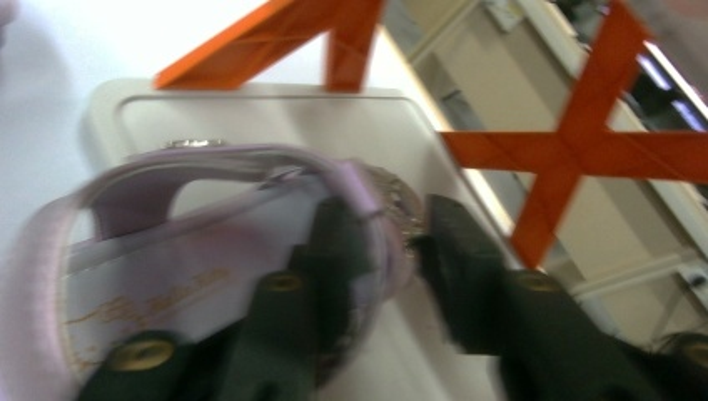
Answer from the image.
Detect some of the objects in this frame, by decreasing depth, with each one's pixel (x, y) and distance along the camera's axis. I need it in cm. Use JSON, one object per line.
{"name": "orange tape", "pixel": [581, 144], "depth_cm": 25.1}
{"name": "white plastic tray", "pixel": [408, 356], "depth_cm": 17.6}
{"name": "orange tape", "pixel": [276, 29], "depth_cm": 16.2}

